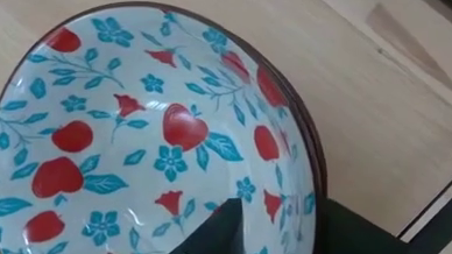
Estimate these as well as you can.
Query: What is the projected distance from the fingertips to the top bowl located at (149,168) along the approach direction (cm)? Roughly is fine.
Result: 5
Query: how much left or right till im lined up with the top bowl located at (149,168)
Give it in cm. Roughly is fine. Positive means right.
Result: -5
